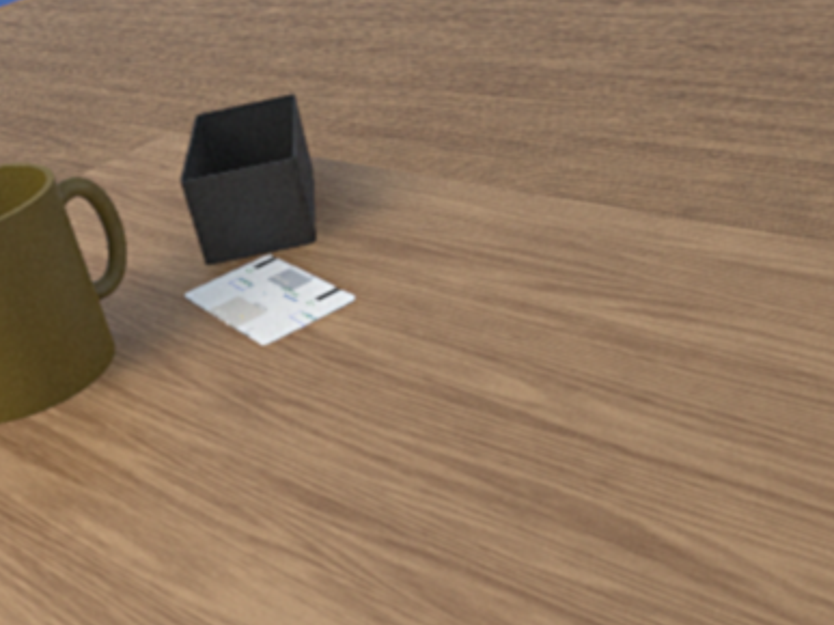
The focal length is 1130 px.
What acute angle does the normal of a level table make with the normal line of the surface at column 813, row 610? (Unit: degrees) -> 0 deg
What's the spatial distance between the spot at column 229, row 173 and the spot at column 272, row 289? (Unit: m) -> 0.069 m
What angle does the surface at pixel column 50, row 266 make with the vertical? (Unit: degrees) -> 0 deg
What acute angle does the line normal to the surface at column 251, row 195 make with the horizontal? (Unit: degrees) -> 0 deg
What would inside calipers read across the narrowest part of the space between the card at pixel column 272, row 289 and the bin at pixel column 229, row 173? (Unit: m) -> 0.005 m
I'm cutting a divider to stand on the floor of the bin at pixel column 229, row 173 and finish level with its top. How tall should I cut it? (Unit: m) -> 0.048 m
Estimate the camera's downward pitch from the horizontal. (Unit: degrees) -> 28 deg
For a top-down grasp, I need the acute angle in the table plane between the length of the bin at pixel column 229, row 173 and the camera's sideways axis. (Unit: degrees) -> 85 deg
